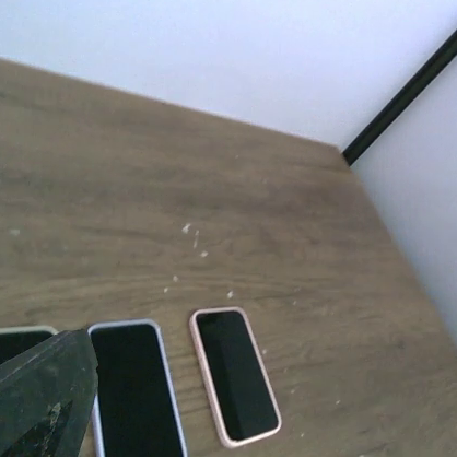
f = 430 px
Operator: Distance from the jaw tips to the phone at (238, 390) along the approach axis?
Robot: 26.8 centimetres
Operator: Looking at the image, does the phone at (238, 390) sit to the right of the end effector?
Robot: no
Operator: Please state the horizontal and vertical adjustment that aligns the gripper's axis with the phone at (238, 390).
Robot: left 5.8 centimetres / down 32.1 centimetres
